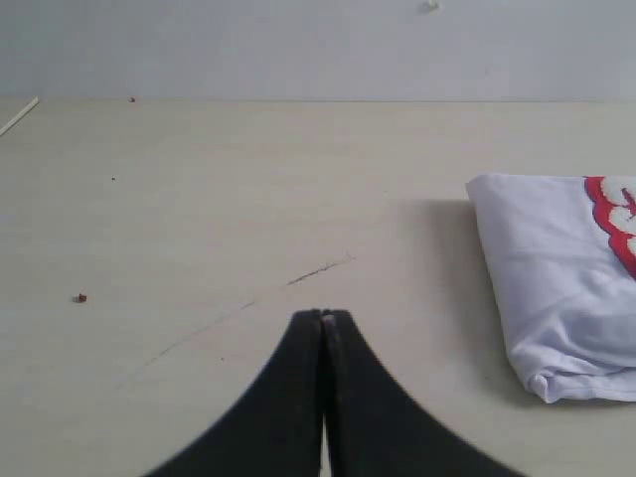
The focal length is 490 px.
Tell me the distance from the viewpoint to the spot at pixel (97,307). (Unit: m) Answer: 0.356 meters
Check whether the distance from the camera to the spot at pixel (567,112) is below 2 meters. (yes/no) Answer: Yes
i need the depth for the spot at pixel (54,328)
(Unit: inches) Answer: 13.4 inches
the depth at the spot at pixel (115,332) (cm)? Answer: 33.8 centimeters
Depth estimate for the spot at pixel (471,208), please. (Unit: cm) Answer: 46.1 centimeters
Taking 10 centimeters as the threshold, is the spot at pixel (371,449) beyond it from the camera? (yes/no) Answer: No
